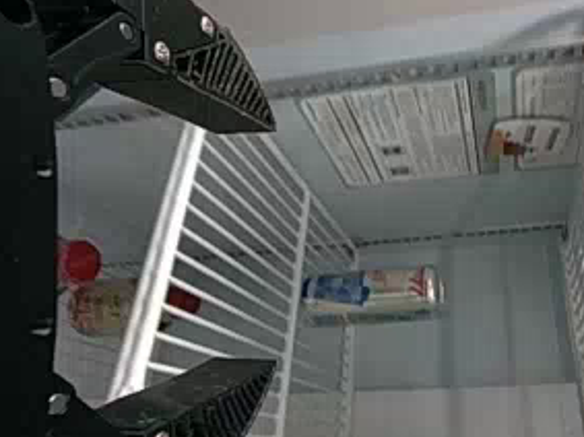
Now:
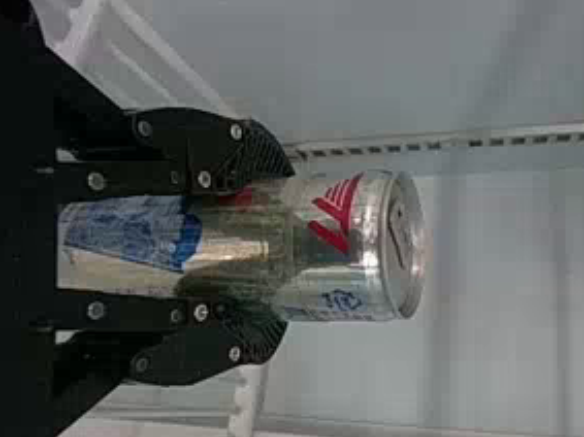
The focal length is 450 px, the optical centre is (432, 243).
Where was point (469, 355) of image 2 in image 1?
[463, 344]
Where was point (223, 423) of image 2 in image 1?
[338, 387]
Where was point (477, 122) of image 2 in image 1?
[460, 226]
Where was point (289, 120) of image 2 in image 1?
[364, 228]
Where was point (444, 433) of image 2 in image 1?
[453, 384]
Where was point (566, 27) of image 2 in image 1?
[497, 194]
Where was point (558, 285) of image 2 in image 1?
[505, 305]
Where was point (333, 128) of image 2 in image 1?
[386, 231]
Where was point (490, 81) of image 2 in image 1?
[466, 211]
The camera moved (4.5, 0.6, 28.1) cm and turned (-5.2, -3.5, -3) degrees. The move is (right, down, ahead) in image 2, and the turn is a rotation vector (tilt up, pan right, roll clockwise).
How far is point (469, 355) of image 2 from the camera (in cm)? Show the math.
In image 1: (463, 344)
Lens distortion: small
Corrected for the turn = (463, 344) rotated by (5.2, 3.5, 3) degrees = (486, 304)
Shift in y = 304 − 355 = -51 px
Pixels from centre = 304 − 243 = 61 px
Depth = (focal length × move down − pixels from centre × move ahead) ÷ shift = (450 × 0.6 − 61 × 28.1) ÷ (-51) = (270 − 1714.1) ÷ (-51) = -1444.1 ÷ (-51) = 28.3 cm
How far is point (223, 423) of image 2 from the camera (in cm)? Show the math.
In image 1: (338, 387)
Lens distortion: small
Corrected for the turn = (338, 387) rotated by (5.2, 3.5, 3) degrees = (362, 338)
Shift in x = 362 − 223 = 139 px
Pixels from centre = 362 − 432 = -70 px
Depth = (focal length × move right − pixels from centre × move ahead) ÷ shift = (450 × 4.5 − (-70) × 28.1) ÷ 139 = (2025 − (-1967)) ÷ 139 = 3992 ÷ 139 = 28.7 cm
